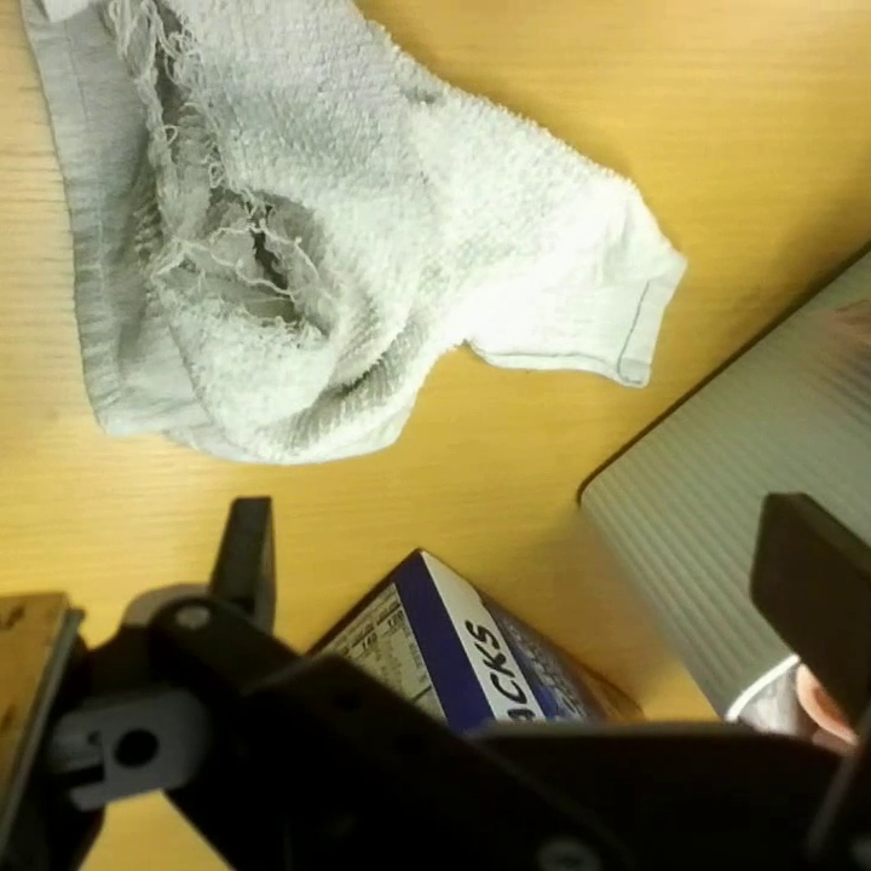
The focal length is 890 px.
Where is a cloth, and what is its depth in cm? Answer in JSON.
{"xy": [339, 221], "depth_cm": 31.6}
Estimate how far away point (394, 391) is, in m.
0.351
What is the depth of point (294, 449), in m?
0.343
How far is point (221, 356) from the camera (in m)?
0.310
